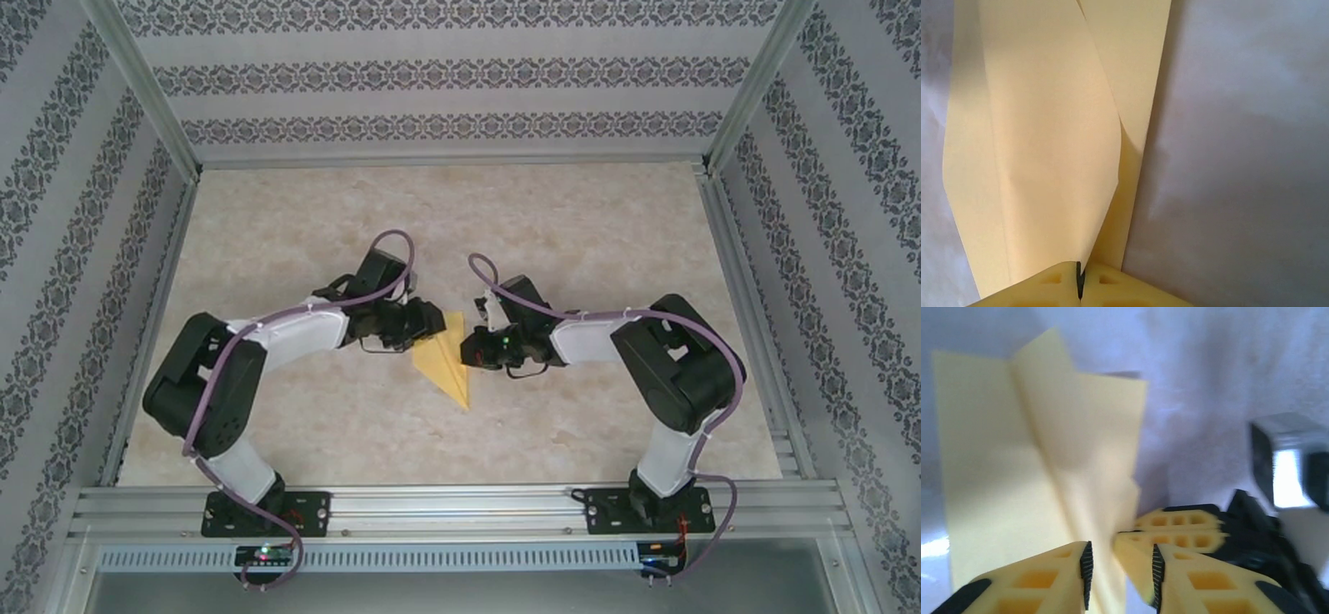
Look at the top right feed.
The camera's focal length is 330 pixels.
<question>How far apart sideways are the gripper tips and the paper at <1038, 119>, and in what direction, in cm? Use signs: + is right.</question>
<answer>-1.3</answer>
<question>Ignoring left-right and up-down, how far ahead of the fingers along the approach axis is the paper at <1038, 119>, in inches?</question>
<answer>0.9</answer>
